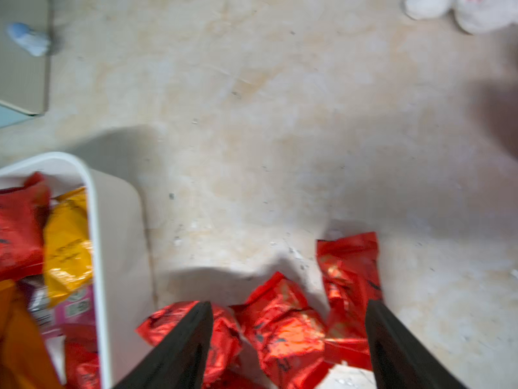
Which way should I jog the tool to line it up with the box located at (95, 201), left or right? left
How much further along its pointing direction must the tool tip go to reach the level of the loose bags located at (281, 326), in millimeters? 48 mm
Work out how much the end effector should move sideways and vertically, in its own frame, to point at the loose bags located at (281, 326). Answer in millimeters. right: 3 mm / down: 79 mm
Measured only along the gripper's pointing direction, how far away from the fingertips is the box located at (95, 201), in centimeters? 8.3 cm
